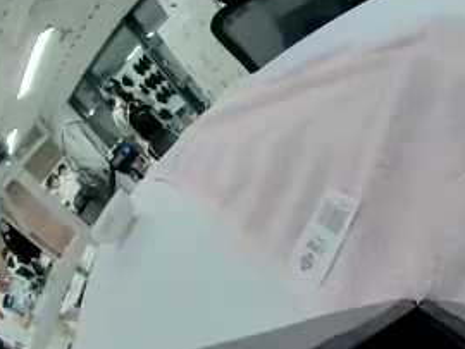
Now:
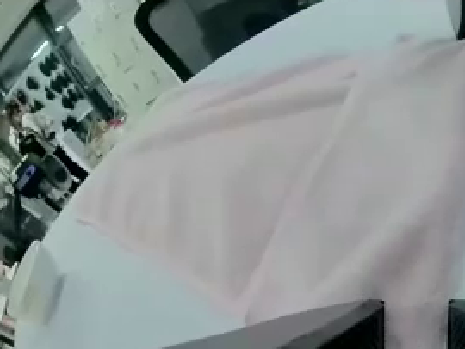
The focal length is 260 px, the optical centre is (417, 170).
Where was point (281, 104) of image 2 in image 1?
[304, 84]
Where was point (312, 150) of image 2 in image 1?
[308, 114]
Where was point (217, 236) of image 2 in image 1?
[237, 172]
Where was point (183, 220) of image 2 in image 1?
[222, 165]
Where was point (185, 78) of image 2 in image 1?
[252, 72]
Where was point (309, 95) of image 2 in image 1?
[323, 76]
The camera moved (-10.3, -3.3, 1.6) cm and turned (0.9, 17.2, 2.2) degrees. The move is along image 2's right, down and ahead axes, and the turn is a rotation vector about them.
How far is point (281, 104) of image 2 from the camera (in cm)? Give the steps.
Same point in image 1: (304, 84)
Lens distortion: too large to triangulate
Depth ≈ 24.9 cm
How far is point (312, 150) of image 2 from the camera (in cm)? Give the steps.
Same point in image 1: (308, 114)
Lens distortion: too large to triangulate
Depth ≈ 19.3 cm
